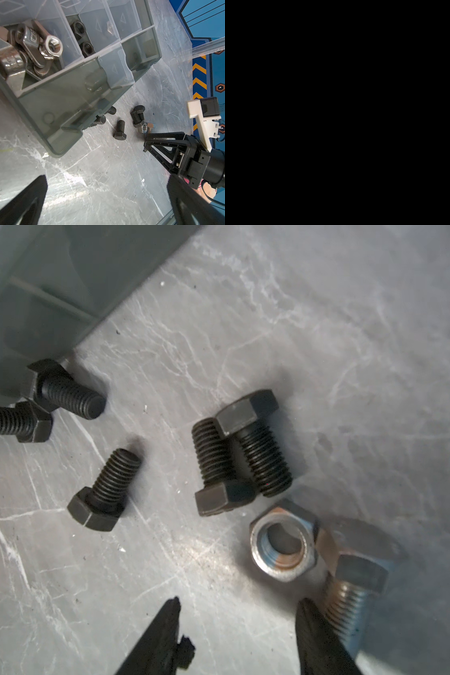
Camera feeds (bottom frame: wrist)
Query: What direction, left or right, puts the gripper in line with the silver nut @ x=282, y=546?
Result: From the hand's current position, the silver nut @ x=282, y=546 is to the right.
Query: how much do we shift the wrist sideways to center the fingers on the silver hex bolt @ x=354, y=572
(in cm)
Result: Seen from the wrist camera, the silver hex bolt @ x=354, y=572 is offset from the fingertips by 3.4 cm right.
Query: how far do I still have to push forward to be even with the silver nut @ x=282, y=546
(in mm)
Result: Along the gripper's pointing direction, the silver nut @ x=282, y=546 lies ahead of the fingertips by 20 mm.
